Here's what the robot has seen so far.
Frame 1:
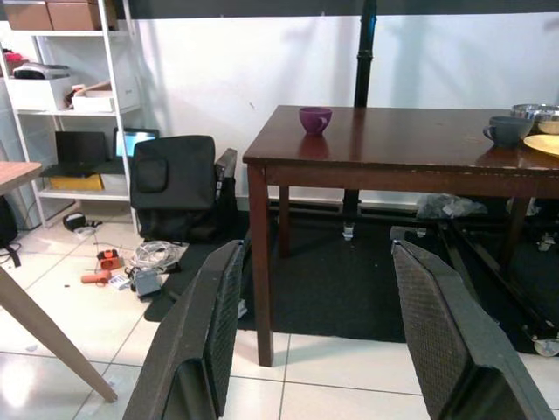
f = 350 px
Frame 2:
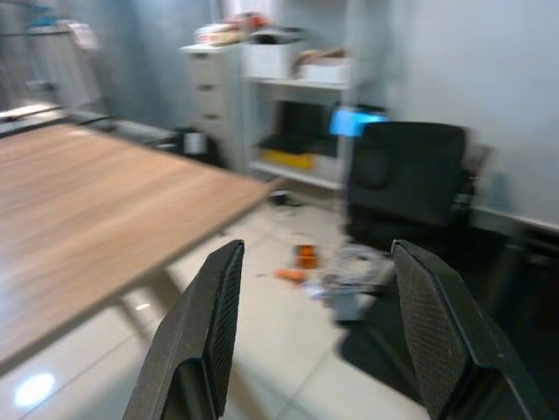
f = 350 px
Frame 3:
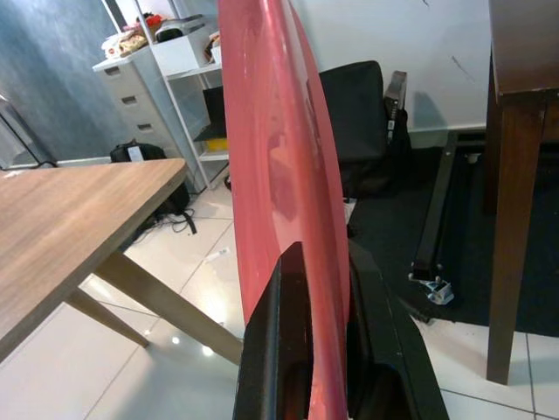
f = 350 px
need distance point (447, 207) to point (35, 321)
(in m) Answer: Around 1.057 m
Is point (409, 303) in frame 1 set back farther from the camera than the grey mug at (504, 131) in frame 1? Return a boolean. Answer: False
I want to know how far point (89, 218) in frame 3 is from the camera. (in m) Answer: Around 0.430 m
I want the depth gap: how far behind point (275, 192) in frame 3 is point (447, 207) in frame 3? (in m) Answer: Around 0.928 m
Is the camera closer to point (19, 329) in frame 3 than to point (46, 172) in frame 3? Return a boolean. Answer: True
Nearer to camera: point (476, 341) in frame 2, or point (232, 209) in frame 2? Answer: Point (476, 341) in frame 2
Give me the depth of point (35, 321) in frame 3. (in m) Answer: Around 0.313 m
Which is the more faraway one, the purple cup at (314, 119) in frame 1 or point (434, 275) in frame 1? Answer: The purple cup at (314, 119) in frame 1
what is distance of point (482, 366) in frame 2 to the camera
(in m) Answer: Around 0.063 m
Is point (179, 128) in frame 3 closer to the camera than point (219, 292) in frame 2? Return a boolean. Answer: False
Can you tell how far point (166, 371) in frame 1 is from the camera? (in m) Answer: Around 0.065 m
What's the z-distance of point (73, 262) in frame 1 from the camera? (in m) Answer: Around 1.454 m
